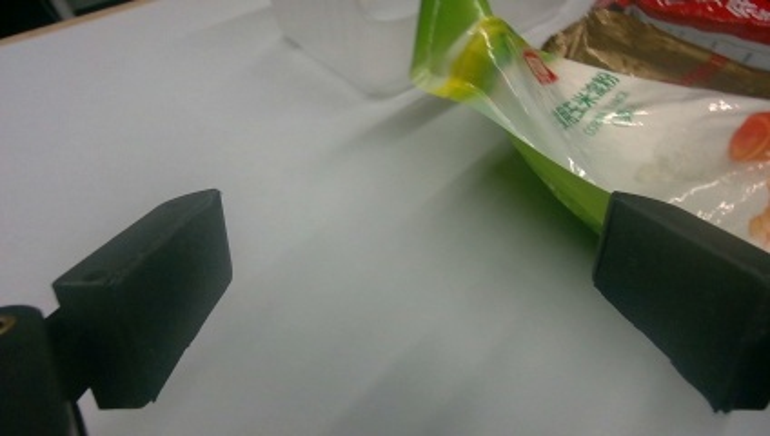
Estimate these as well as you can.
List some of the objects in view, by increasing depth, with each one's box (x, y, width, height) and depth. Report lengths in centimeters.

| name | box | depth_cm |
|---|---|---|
| green and white food bag | [412, 0, 358, 249] | 18.0 |
| clear plastic container | [272, 0, 320, 96] | 22.0 |
| red and brown food package | [543, 9, 227, 89] | 23.8 |

